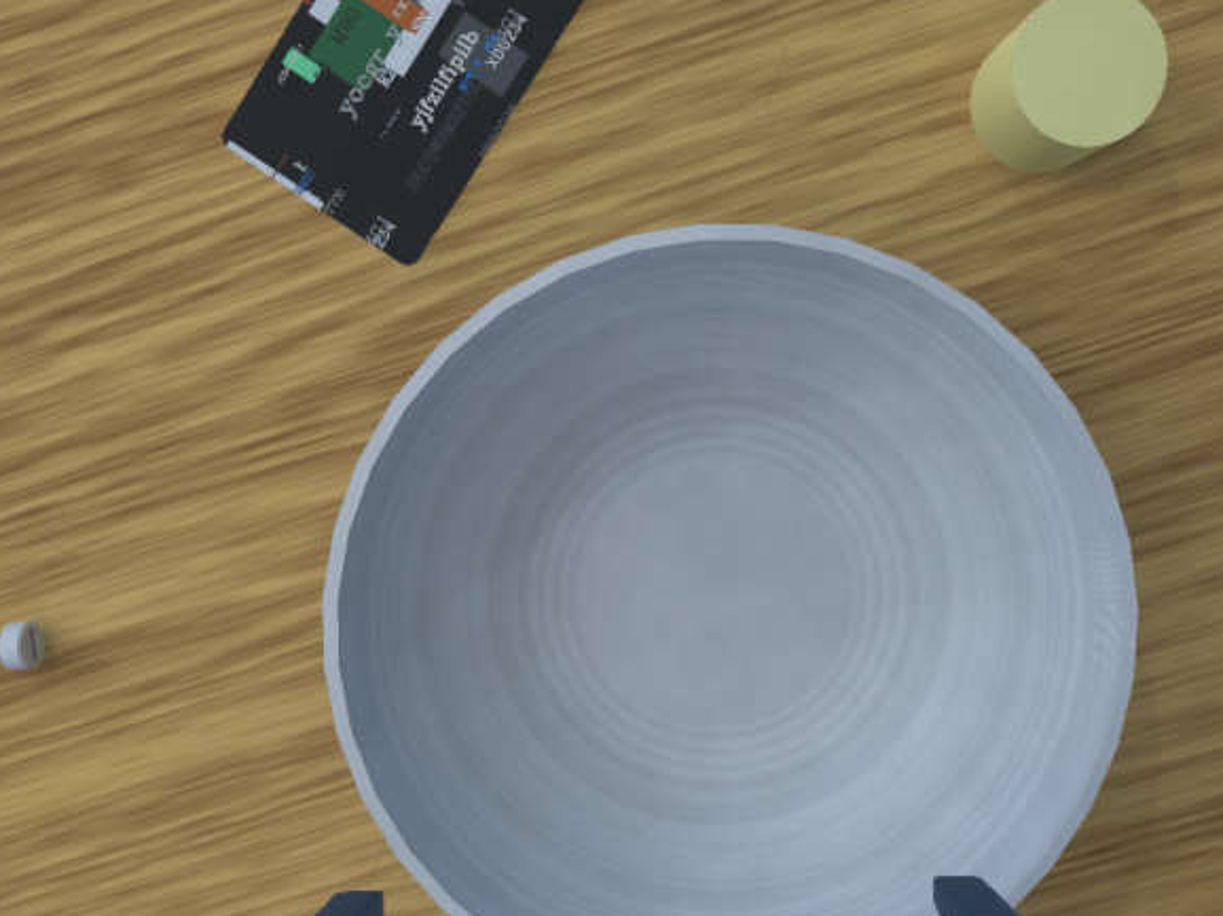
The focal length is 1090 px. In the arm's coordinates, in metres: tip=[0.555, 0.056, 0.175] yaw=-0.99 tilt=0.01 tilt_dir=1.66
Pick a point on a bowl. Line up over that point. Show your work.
Bowl: at (728, 616)
Where the gripper would land: (657, 637)
Error right in the picture ≈ 0.018 m
Error up in the picture ≈ 0.005 m
Picture right, in the arm's axes = (cos(yaw), sin(yaw)) = (cos(-0.99), sin(-0.99)) = (0.549, -0.836)
Picture up, in the arm's axes = (-sin(yaw), cos(yaw)) = (0.836, 0.549)
Move = error right · picture right + error up · picture up = 0.018 · (0.549, -0.836) + 0.005 · (0.836, 0.549) = (0.014, -0.012) m
Goal = tip + move = (0.555, 0.056) + (0.014, -0.012) = (0.569, 0.044) m
Length of the move = √(0.014² + (-0.012)²) = 0.018 m
Lined up before the move (within 0.02 m)? 0.018 < 0.02, so yes
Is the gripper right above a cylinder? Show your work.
Cylinder: at (1069, 79)
Where the gripper would land: (657, 637)
Error right in the picture ≈ 0.088 m
Error up in the picture ≈ 0.123 m
Picture right, in the arm's axes = (cos(yaw), sin(yaw)) = (cos(-0.99), sin(-0.99)) = (0.549, -0.836)
Picture up, in the arm's axes = (-sin(yaw), cos(yaw)) = (0.836, 0.549)
Move = error right · picture right + error up · picture up = 0.088 · (0.549, -0.836) + 0.123 · (0.836, 0.549) = (0.151, -0.006) m
Goal = tip + move = (0.555, 0.056) + (0.151, -0.006) = (0.706, 0.050) m
Length of the move = √(0.151² + (-0.006)²) = 0.151 m
Lined up (within 0.02 m)? 0.151 ≥ 0.02, so no
